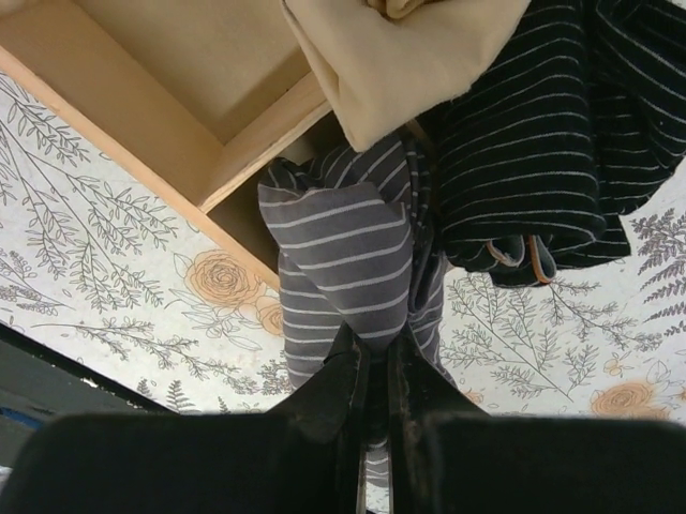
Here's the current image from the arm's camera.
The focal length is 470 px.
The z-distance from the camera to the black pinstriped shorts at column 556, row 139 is 108 mm.
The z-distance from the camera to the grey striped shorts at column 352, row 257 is 118 mm.
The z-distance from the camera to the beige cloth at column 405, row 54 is 104 mm.
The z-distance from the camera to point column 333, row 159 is 141 mm.
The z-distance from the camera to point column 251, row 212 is 182 mm.
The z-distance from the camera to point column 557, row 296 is 259 mm.
